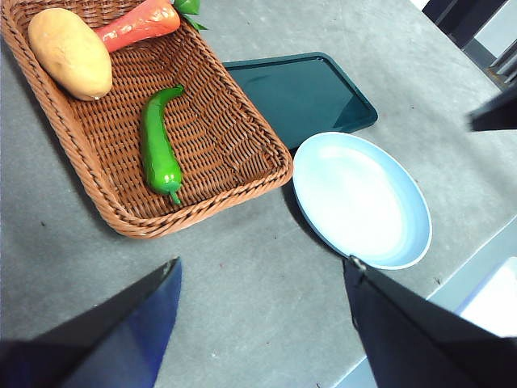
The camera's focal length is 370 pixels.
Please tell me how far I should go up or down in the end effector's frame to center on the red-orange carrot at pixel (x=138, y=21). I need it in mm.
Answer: For the arm to point straight at the red-orange carrot at pixel (x=138, y=21), its up/down shift in the end effector's frame is 108 mm up.
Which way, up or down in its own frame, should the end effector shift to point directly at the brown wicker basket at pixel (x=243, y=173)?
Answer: For pointing at the brown wicker basket at pixel (x=243, y=173), the required vertical shift in the tool frame is down.
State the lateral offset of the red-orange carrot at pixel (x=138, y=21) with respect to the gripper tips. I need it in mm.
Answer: Roughly 138 mm to the left.
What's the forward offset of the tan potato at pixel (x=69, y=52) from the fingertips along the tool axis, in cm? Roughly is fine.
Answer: Roughly 24 cm ahead of the tips.
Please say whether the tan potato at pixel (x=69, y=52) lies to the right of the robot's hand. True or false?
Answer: false
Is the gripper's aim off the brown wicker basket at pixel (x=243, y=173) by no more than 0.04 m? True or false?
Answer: false
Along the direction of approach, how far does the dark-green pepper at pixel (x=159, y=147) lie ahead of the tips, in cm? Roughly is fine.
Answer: The dark-green pepper at pixel (x=159, y=147) is 23 cm ahead.
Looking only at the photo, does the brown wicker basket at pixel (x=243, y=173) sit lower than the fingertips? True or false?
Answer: False.
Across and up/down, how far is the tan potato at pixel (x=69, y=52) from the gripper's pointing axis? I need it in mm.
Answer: Aligning the claw with the tan potato at pixel (x=69, y=52) in the gripper's own frame takes 177 mm to the left and 75 mm up.
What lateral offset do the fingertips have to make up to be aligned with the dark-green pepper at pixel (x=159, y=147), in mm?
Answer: Probably 99 mm to the left.
